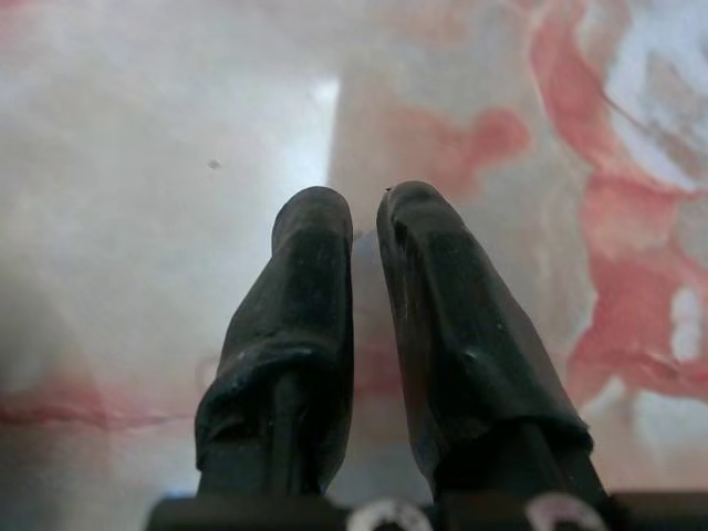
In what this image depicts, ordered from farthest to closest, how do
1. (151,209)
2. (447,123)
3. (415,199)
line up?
(447,123) > (151,209) > (415,199)

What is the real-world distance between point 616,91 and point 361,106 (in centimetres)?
9.7

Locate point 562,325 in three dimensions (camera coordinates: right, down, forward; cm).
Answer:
(6.5, 2.0, 14.1)

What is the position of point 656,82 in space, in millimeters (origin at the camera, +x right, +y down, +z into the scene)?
(115, -69, 169)

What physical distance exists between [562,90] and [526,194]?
0.152 ft

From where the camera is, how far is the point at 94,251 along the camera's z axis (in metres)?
0.128

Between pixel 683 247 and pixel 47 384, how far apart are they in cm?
20.0

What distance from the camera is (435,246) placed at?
2.92 inches

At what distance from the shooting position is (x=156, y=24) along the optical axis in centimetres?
15.3

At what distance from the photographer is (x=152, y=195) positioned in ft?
0.443

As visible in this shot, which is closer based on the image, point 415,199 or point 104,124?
point 415,199

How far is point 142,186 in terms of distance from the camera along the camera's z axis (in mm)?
135

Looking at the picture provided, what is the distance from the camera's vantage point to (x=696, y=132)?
166 mm

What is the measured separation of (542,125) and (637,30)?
6.3 centimetres

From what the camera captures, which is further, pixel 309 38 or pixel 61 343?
pixel 309 38

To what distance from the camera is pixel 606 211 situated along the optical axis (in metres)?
0.153

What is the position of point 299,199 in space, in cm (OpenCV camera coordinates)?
(-1.4, -1.6, 11.5)

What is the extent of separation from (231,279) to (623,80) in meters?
0.160

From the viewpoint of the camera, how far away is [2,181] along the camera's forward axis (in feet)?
0.433

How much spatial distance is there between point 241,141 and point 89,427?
92 millimetres

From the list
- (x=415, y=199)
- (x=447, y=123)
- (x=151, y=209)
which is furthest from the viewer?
(x=447, y=123)

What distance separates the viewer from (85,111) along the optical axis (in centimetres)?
14.1

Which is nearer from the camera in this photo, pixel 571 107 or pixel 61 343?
pixel 61 343
